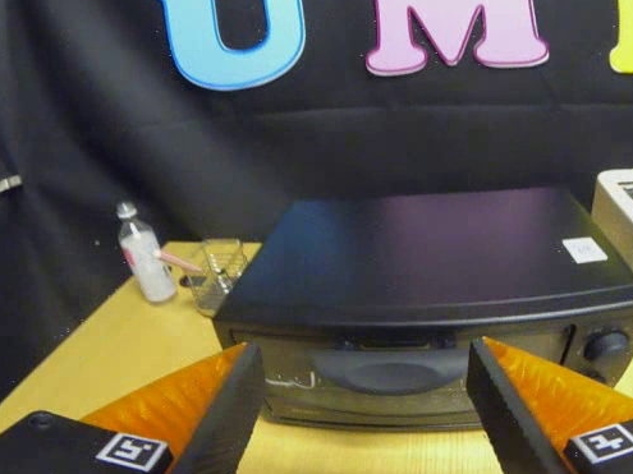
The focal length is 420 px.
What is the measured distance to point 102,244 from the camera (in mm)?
923

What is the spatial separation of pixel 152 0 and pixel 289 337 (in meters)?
0.810

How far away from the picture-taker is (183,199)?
87.9 centimetres

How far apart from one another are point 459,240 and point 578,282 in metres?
0.114

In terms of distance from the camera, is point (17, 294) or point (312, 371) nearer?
point (312, 371)

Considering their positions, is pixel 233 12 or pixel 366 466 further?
pixel 233 12

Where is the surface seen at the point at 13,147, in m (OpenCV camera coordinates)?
(-0.725, -0.203, 0.779)

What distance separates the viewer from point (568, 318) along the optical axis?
0.237 metres

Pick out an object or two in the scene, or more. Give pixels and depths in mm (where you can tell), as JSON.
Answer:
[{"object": "door", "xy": [398, 380], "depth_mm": 264}, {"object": "black toaster oven", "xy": [429, 303], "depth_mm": 272}, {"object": "small bottle", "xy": [145, 256], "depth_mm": 607}, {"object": "small clear container", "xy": [216, 272]}, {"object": "round knob", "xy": [605, 345], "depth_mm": 237}]

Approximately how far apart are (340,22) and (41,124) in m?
0.723

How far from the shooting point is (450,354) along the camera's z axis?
0.257 m

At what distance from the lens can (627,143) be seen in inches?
26.98

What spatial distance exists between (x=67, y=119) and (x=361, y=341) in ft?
2.916

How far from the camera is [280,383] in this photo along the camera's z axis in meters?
0.330

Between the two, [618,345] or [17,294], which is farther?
[17,294]

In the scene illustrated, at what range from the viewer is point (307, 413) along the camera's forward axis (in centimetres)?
36.2

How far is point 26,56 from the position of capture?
2.376 feet

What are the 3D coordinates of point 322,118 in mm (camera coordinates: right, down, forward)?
(10, -259, 771)
